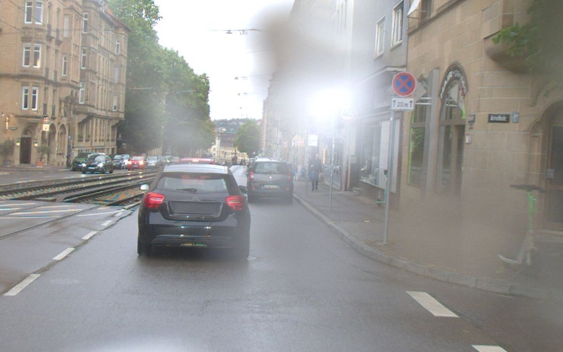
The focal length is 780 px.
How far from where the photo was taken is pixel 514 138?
16.7m

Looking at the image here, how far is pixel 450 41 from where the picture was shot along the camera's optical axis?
20221mm

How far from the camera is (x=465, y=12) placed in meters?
18.9

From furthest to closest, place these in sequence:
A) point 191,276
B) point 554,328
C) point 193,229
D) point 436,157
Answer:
point 436,157 → point 193,229 → point 191,276 → point 554,328

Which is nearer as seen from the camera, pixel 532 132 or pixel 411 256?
pixel 411 256

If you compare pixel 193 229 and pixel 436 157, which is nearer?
pixel 193 229

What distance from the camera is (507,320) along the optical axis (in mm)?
8081

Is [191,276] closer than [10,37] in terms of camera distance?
Yes

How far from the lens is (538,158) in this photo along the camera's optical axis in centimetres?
1645

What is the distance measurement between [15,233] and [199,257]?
5253mm

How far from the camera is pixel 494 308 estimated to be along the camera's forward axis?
872cm

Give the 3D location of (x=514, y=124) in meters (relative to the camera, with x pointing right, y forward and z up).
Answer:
(4.85, 16.69, 1.04)

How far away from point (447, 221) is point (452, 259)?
7404mm

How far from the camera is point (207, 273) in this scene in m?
10.6

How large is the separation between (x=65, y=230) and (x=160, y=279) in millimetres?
6767

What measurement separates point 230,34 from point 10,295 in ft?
166

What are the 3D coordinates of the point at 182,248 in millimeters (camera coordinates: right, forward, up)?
(-1491, 11696, -1033)

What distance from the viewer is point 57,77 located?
234 feet

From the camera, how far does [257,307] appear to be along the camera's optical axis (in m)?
8.40

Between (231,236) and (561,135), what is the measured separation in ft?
26.9

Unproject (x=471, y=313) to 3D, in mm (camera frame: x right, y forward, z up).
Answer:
(1994, 8450, -1386)

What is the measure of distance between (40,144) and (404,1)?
155 ft

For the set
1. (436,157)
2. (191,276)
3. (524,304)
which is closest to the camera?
(524,304)
